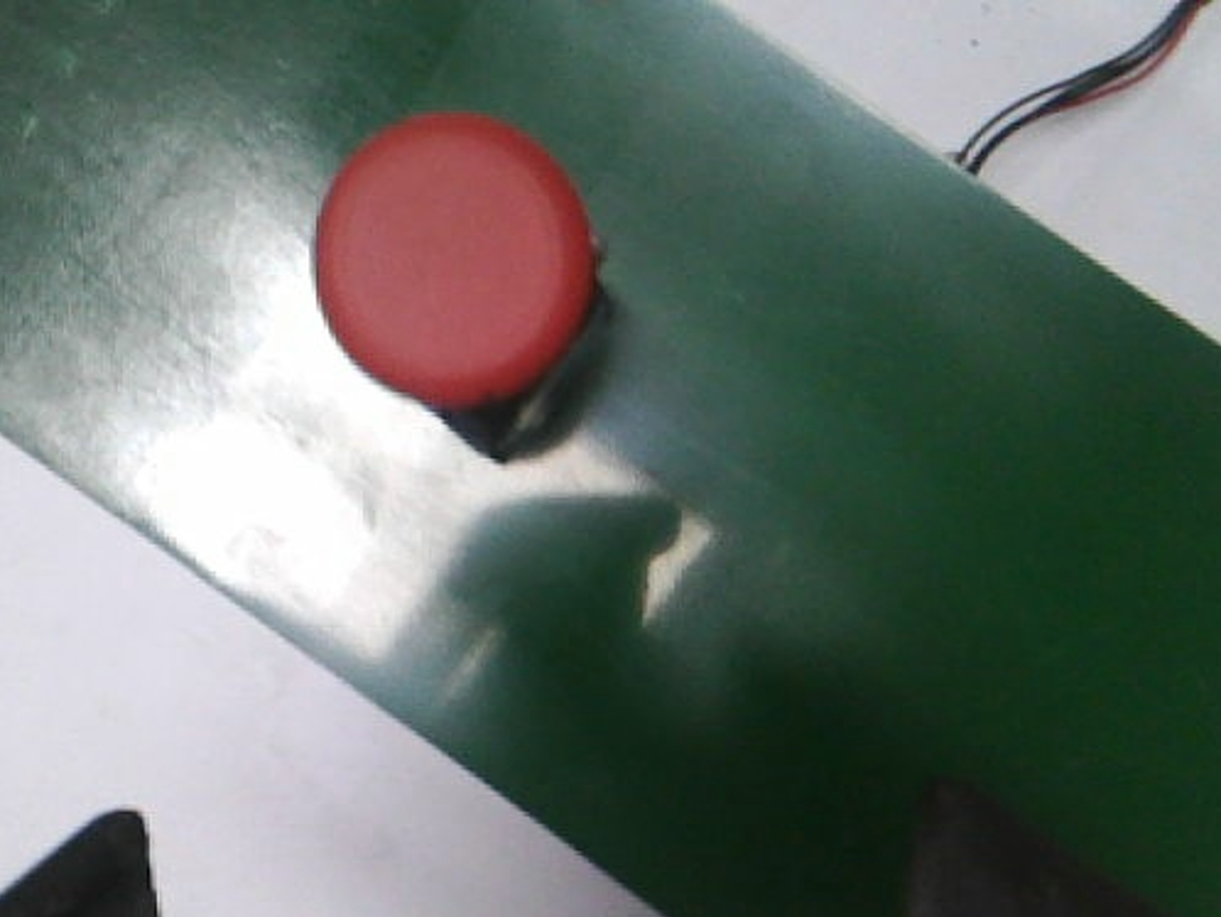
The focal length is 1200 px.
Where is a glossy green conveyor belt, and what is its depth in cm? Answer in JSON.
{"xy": [908, 503], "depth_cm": 23.0}
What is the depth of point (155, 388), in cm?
23.8
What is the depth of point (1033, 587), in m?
0.228
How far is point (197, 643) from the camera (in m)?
0.311
